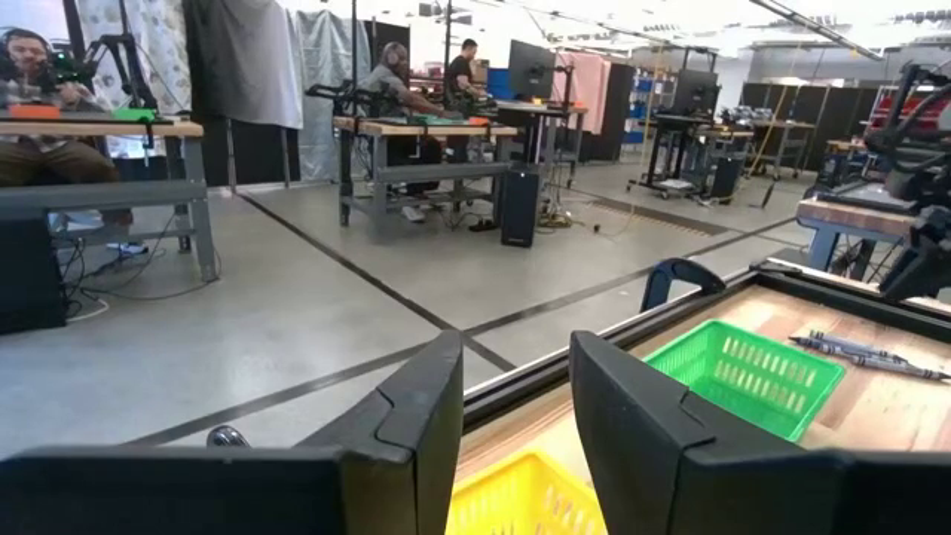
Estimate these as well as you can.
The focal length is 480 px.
Where is the yellow bin located at [523, 497] left-right relative to the gripper fingers, and how far? Answer in millimetres. Positive means right. 14
What is the full left/right, up/down, forward/back move of the jaws toward the green bin located at [751, 373]? Answer in millimetres. Positive means right and down and forward. (238, 181, 283)
How far above or below the gripper's pointing line does the yellow bin located at [523, 497] sit in the in-hand camera? Answer in millimetres. Use signs: + is down. 150
